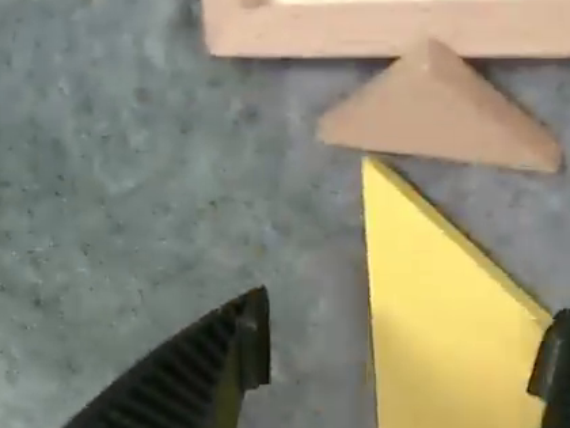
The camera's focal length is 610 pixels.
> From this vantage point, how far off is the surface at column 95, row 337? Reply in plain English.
Roughly 180mm from the viewpoint.
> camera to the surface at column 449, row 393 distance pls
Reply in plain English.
About 139mm.
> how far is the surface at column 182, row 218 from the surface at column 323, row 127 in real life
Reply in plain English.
About 47mm, straight-line.
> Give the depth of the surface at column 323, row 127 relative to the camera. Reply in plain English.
Maybe 126mm.
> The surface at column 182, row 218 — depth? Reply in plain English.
Its depth is about 154mm.
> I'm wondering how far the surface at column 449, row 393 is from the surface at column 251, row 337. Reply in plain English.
Approximately 52mm.
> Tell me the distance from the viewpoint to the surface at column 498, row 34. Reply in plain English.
Somewhere near 108mm.
